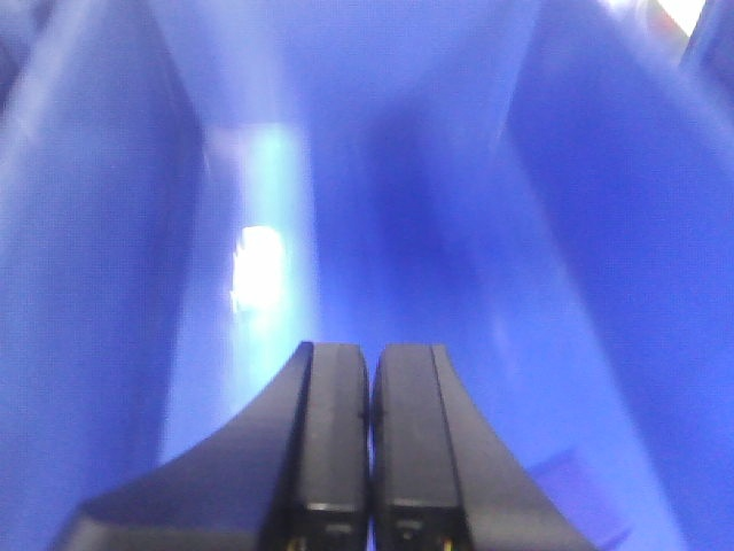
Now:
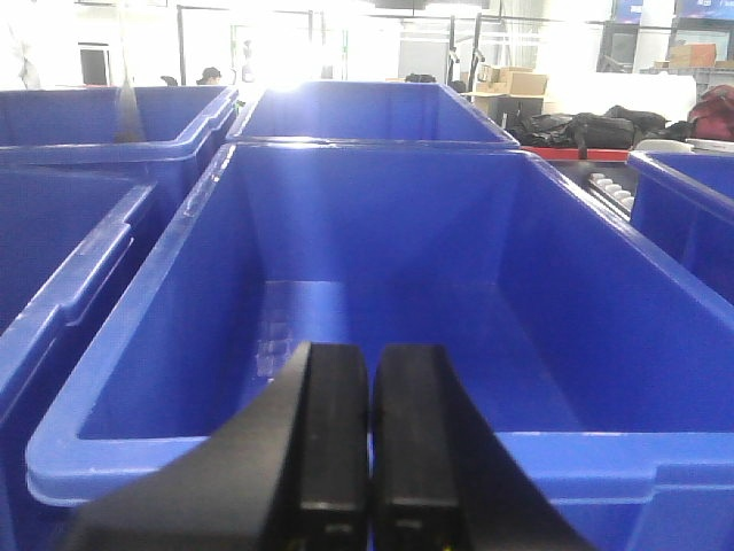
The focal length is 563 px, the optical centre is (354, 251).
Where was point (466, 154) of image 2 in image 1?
out of view
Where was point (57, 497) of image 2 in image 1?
out of view
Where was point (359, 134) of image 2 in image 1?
out of view
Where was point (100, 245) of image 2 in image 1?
out of view
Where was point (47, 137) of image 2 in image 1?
out of view
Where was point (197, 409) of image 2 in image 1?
[113, 384]
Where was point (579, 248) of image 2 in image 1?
[635, 116]
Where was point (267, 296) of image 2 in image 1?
[208, 161]
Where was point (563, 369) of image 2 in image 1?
[587, 268]
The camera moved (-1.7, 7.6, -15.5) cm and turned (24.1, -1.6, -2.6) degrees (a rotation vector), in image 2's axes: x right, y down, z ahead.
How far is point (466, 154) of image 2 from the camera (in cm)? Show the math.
Match in image 1: out of view, so can't triangulate
Estimated depth ~ 64.0 cm
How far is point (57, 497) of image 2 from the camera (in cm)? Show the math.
Match in image 1: out of view, so can't triangulate
Estimated depth ~ 21.3 cm
